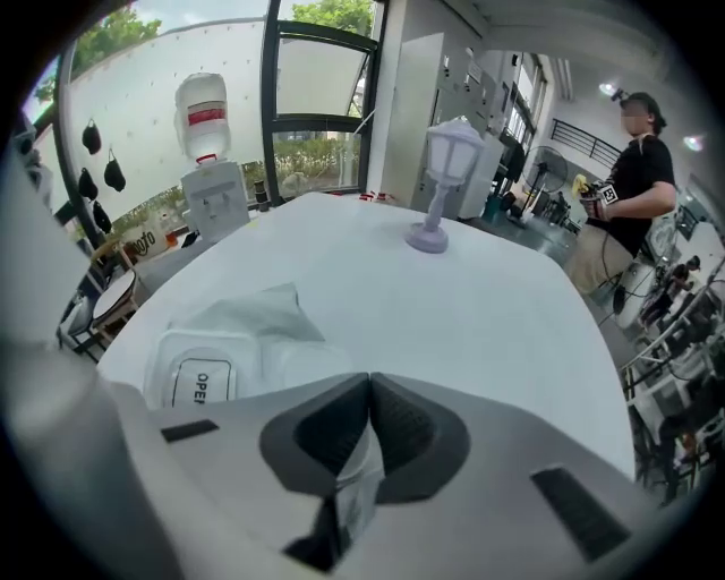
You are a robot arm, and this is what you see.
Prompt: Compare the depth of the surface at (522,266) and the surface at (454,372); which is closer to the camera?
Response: Of the surface at (522,266) and the surface at (454,372), the lower depth value goes to the surface at (454,372).

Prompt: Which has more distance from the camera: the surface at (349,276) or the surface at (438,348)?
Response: Looking at the surface at (438,348) and the surface at (349,276), the one further back is the surface at (349,276).

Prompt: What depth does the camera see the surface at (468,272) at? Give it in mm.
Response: From the lens, the surface at (468,272) is about 235 mm away.

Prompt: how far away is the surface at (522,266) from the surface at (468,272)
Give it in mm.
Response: Taking depth into account, the surface at (468,272) and the surface at (522,266) are 167 mm apart.

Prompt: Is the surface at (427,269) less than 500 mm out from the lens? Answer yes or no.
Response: yes

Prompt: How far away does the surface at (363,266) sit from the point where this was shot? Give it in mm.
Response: The surface at (363,266) appears at a camera distance of 218 mm.

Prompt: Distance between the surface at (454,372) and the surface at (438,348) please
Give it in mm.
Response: A straight line from the surface at (454,372) to the surface at (438,348) would be 25 mm long.

